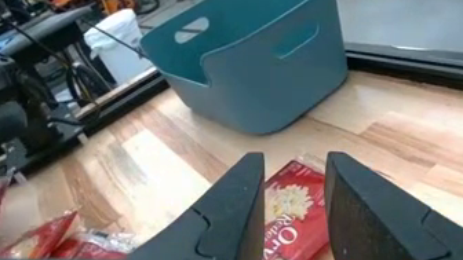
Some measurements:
Relative distance to fingertips: is the basket at (245, 52) or the red popcorn bag at (295, 235) closer?
[1] the red popcorn bag
[2] the basket
-> 1
